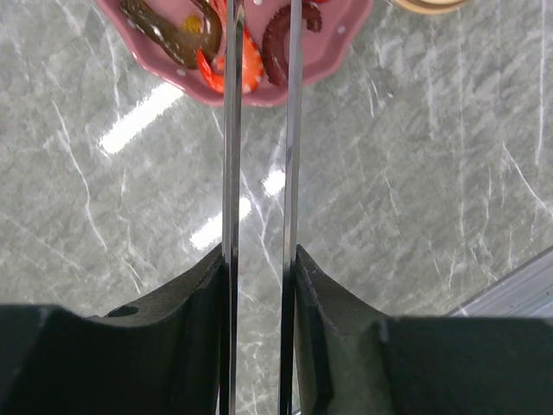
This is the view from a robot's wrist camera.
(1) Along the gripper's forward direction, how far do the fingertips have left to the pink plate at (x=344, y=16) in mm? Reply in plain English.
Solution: 191 mm ahead.
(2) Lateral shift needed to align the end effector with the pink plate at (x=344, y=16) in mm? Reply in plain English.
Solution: Best guess: 55 mm right.
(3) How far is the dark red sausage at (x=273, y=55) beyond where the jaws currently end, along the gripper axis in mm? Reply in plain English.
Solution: Roughly 163 mm ahead of the tips.
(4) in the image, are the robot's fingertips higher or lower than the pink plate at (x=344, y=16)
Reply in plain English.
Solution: In the image, the robot's fingertips appear lower than the pink plate at (x=344, y=16).
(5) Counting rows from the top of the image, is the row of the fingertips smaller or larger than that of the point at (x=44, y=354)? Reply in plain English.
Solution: The row number is smaller for the fingertips.
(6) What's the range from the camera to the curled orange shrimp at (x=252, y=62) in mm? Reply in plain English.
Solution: Around 249 mm.
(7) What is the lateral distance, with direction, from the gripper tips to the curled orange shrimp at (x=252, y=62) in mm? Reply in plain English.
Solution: About 13 mm left, I think.
